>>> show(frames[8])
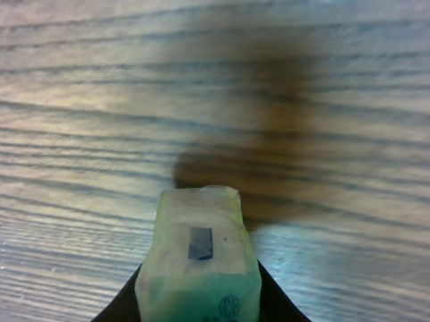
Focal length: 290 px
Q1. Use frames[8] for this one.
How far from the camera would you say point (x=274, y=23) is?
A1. Around 85 millimeters.

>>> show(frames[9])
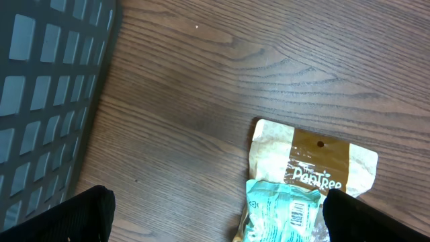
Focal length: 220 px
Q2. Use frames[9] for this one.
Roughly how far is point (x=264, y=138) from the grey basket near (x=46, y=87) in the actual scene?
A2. The distance is about 207 millimeters.

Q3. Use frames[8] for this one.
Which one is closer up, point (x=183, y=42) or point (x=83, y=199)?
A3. I'd say point (x=183, y=42).

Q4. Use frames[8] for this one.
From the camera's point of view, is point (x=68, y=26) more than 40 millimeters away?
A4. Yes

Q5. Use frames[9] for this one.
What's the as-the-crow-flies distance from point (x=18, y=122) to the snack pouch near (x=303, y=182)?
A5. I get 256 millimeters.

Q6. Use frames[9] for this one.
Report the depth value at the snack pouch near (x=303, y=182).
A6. 240 millimeters or so.

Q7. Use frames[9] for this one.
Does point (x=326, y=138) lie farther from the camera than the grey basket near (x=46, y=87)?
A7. Yes

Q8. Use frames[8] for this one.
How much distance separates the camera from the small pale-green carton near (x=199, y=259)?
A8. That's 67 millimeters.

